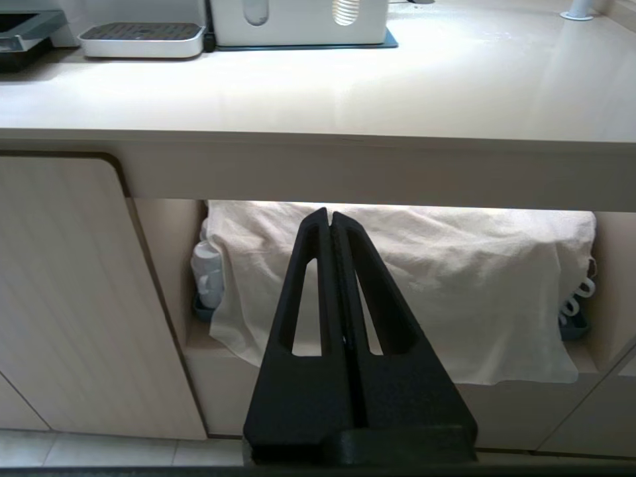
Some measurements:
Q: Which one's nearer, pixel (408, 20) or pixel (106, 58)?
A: Pixel (106, 58)
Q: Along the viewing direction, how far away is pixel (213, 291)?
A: About 82.5 centimetres
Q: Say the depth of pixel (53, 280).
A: About 66.7 centimetres
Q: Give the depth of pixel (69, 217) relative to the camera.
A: About 57.6 centimetres
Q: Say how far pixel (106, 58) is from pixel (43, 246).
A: About 30.9 centimetres
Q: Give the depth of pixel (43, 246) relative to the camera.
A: About 61.6 centimetres
